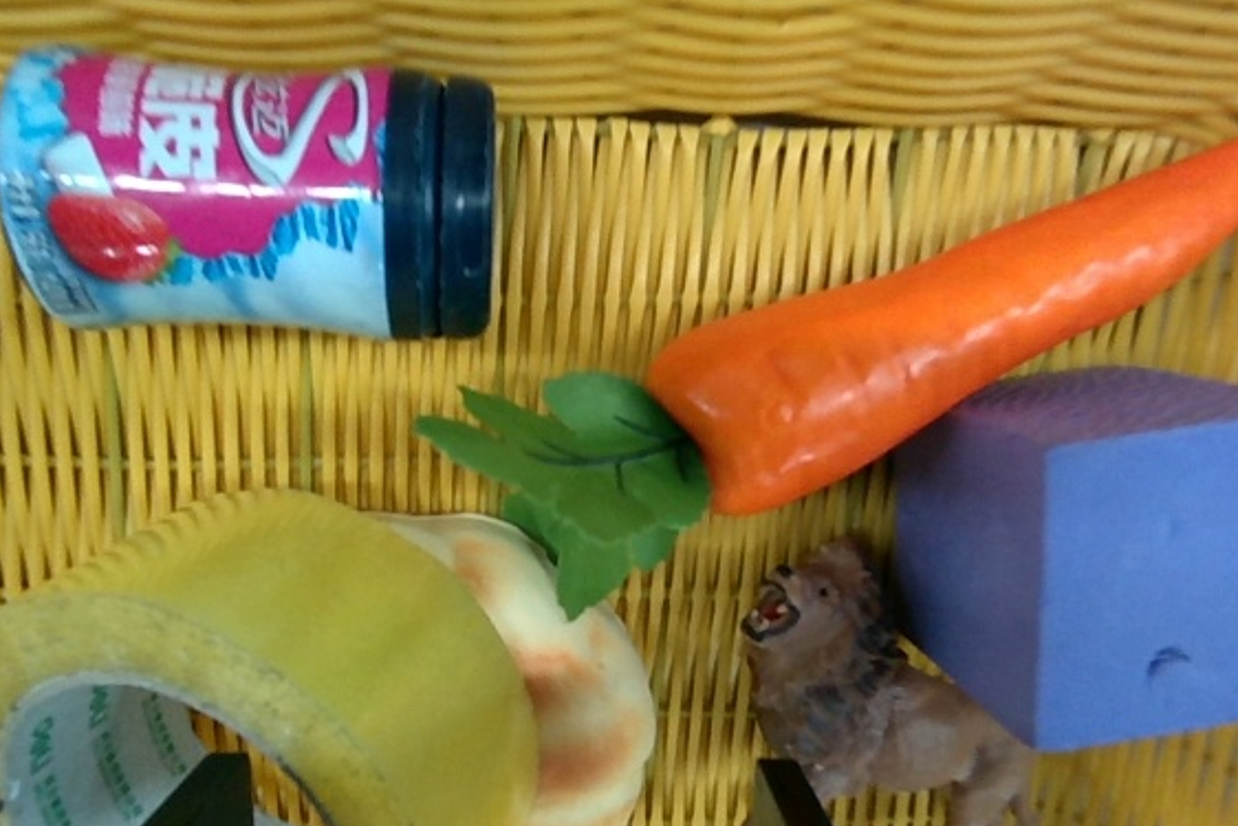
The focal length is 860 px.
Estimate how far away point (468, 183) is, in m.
0.14
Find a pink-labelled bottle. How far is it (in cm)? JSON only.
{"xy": [232, 199], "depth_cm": 13.7}
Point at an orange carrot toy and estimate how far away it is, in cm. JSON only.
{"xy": [935, 355], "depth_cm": 16.7}
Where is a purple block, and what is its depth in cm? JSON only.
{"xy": [1093, 540], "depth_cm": 15.5}
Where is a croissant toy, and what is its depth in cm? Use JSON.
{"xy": [576, 738], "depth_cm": 18.6}
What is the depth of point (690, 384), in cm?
16.8
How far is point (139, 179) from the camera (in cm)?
13.5
